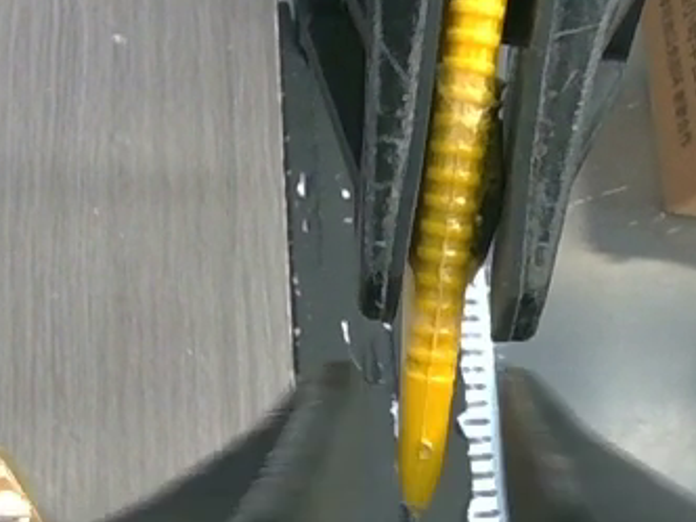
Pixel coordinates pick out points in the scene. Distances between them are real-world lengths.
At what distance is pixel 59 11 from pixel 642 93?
0.42 m

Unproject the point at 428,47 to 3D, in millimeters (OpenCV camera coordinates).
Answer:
(11, -29, 111)

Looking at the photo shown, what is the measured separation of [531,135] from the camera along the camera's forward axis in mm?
113

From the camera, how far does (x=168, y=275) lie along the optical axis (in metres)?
0.48

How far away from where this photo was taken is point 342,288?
1.658ft

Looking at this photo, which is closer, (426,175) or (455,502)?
(426,175)

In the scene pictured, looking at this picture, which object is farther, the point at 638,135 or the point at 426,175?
the point at 638,135

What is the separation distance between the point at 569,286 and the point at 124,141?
0.30 meters

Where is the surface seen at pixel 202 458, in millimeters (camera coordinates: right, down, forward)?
(-77, 106, 452)

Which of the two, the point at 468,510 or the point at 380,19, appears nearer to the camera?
the point at 380,19

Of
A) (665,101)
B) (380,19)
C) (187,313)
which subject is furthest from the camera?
(665,101)

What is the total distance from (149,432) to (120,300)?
0.07 meters

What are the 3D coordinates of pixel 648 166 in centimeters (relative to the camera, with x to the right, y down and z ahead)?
(22.8, -7.2, 60.6)

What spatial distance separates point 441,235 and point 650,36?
0.58 m

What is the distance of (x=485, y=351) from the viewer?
0.52 m

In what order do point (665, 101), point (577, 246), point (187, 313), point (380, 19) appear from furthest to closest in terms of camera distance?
point (665, 101)
point (577, 246)
point (187, 313)
point (380, 19)

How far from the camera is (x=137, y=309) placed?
0.47 m

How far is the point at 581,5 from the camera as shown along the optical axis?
112 mm

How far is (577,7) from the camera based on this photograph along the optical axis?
112 mm

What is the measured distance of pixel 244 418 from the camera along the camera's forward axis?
1.523ft

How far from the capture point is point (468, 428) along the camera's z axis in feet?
1.63

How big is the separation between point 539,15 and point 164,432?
1.247ft

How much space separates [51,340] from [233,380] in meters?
0.10
